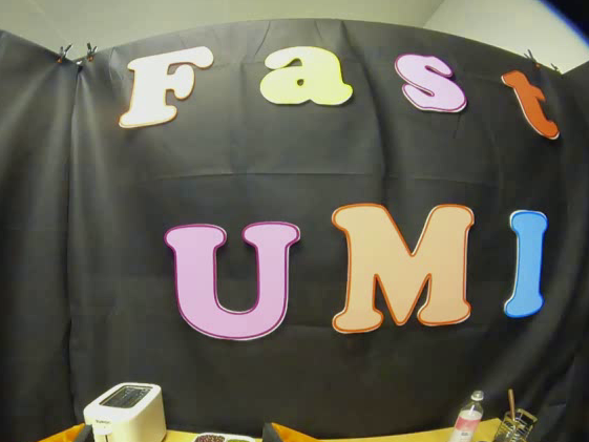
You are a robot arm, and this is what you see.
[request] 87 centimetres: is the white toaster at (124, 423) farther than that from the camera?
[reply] no
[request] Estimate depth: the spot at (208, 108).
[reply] 92.9 centimetres
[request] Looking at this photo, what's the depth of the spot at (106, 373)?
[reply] 76.1 centimetres
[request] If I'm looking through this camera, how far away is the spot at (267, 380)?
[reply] 76.9 centimetres
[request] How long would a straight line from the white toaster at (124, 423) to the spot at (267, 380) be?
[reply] 38.8 centimetres
